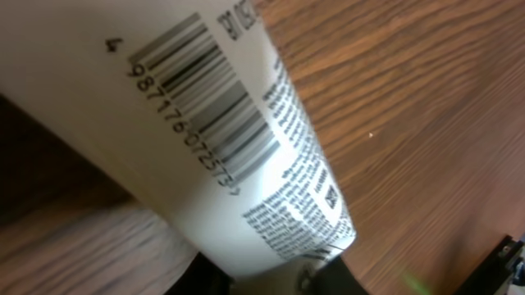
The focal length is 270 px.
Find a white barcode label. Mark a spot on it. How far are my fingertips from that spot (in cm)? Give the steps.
Where the fingertips would meet: pixel (260, 242), depth ~ 9.5 cm
White barcode label: pixel (183, 70), depth ~ 4.4 cm
Ahead = object depth - fingertip depth = 4.4 - 9.5 = -5.1 cm
Right of the fingertips ~ -1.2 cm
Down from the fingertips ~ -4.7 cm
Total distance = sqrt(ahead**2 + right**2 + down**2) = sqrt((-5.1)**2 + (-1.2)**2 + (-4.7)**2) = 7.0 cm
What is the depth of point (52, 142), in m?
0.074
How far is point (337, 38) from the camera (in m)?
0.111
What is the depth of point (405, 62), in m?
0.138
